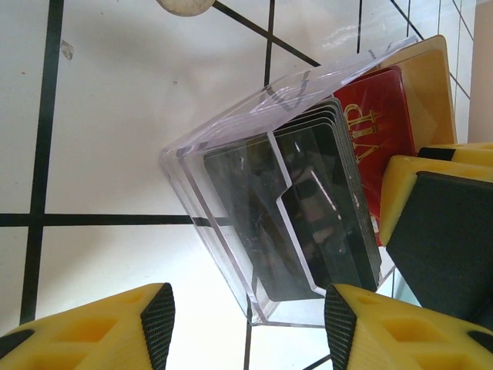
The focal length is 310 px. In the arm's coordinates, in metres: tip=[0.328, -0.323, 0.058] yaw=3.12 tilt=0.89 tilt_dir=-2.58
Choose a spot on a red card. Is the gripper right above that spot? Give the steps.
Red card: pixel (373, 103)
Where the gripper would land: (167, 267)
Offset right in the image ≈ 0.066 m
Offset up in the image ≈ 0.069 m
Image right, in the arm's axes = (cos(yaw), sin(yaw)) = (cos(3.12), sin(3.12)) = (-1.000, 0.022)
Image up, in the arm's axes = (-sin(yaw), cos(yaw)) = (-0.022, -1.000)
Move = offset right * image right + offset up * image up = 0.066 * (-1.000, 0.022) + 0.069 * (-0.022, -1.000) = (-0.068, -0.068) m
Goal = tip + move = (0.328, -0.323) + (-0.068, -0.068) = (0.260, -0.391) m
Length of the move = sqrt((-0.068)^2 + (-0.068)^2) = 0.096 m
Lined up (within 0.02 m)? 0.096 >= 0.02, so no
